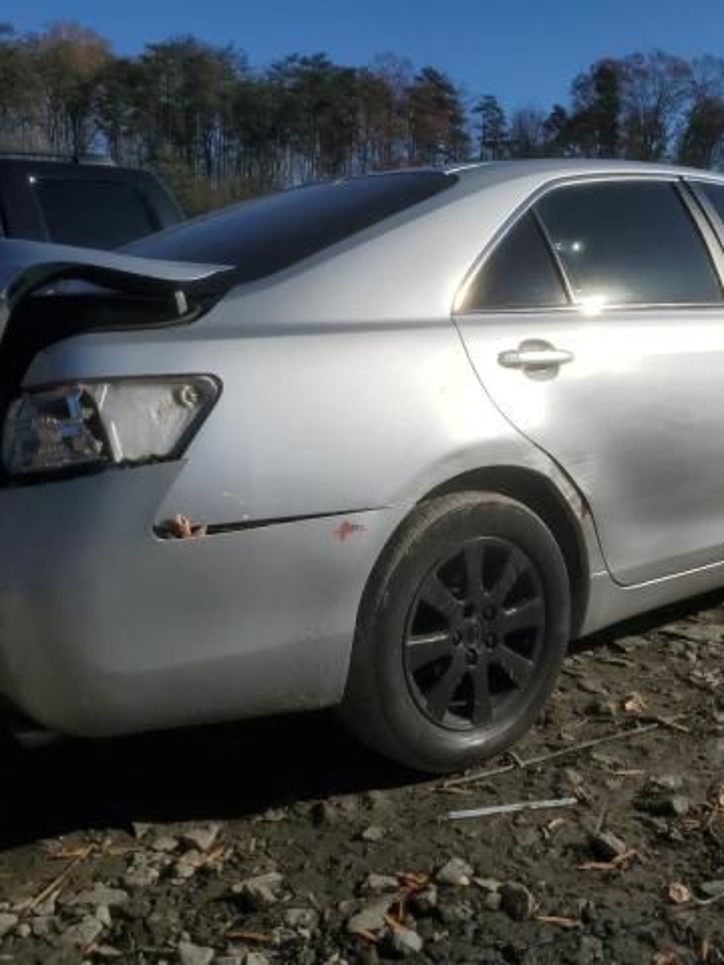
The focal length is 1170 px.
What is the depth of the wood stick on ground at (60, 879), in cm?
243.3
